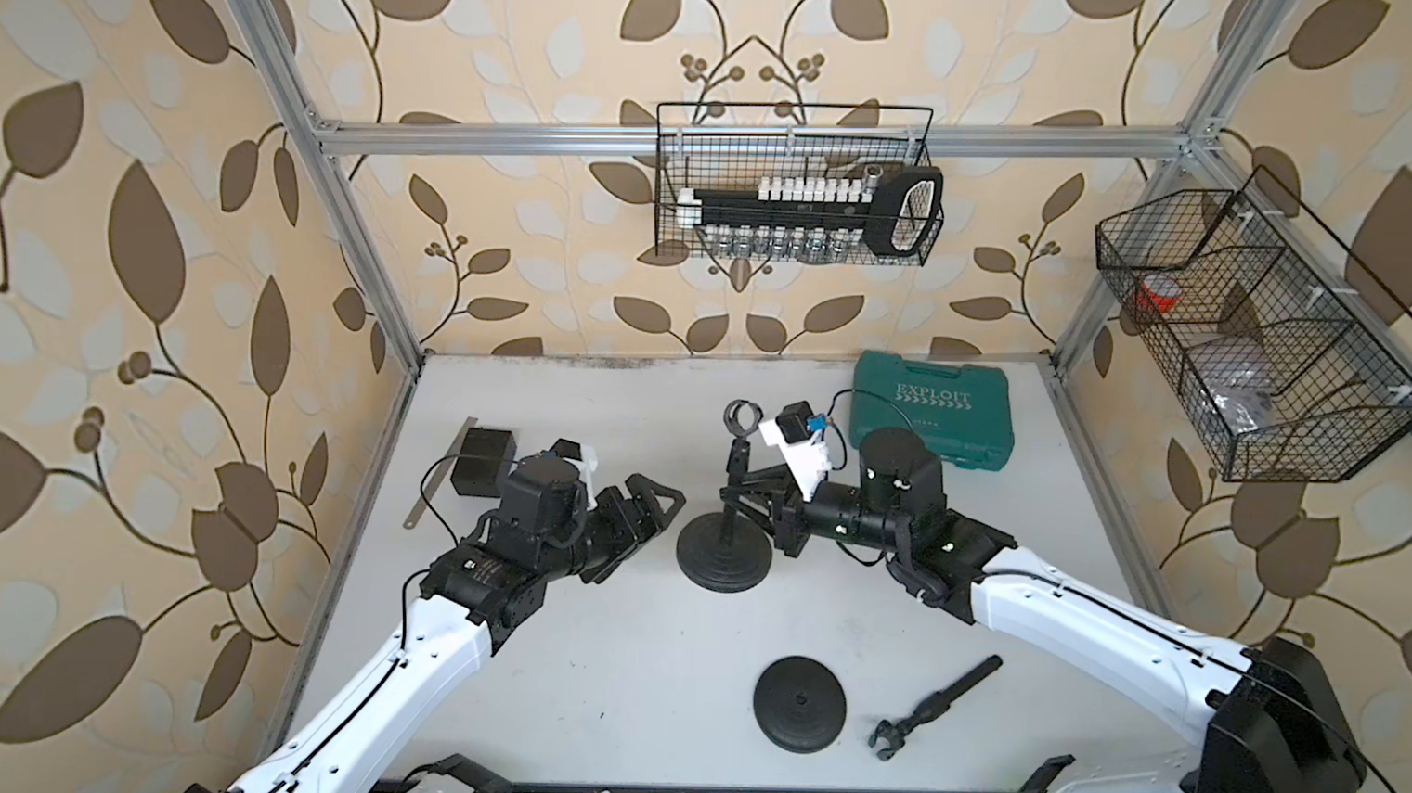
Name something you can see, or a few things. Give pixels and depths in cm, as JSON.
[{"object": "socket set rail black", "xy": [780, 217], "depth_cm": 86.0}, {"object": "small black box", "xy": [483, 450], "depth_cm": 106.1}]
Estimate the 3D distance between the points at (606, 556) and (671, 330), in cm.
62.1
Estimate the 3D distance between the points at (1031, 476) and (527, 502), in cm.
83.8
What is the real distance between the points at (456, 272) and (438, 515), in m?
0.597
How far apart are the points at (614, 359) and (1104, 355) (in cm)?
85.0
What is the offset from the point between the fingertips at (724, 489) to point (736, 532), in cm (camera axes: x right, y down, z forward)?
1.6, 5.4, 4.3
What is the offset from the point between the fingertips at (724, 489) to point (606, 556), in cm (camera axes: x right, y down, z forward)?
-12.0, 6.2, -6.2
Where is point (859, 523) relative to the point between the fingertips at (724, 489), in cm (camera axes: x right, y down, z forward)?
12.7, 2.6, -8.3
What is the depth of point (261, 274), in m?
0.858
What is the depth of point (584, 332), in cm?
122.5
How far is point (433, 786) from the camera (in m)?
0.629
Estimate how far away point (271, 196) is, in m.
0.891
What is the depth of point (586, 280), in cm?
113.3
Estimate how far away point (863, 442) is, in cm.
61.7
